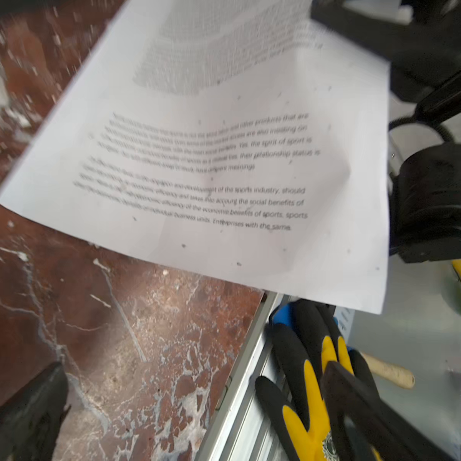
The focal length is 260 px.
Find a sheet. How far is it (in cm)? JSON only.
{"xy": [206, 154], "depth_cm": 18.0}
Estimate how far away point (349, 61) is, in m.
0.14
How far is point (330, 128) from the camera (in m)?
0.14
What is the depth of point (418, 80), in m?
0.14
